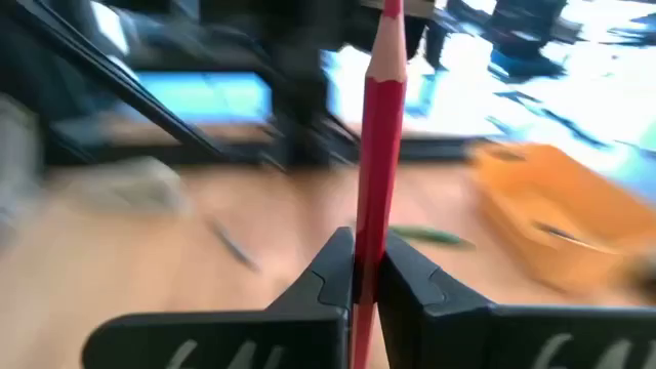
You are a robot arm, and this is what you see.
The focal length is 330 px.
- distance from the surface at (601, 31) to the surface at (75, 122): 293.2cm
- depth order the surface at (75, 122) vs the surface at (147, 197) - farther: the surface at (75, 122)
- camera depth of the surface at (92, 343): 3.6cm
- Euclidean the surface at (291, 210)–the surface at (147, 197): 18.3cm
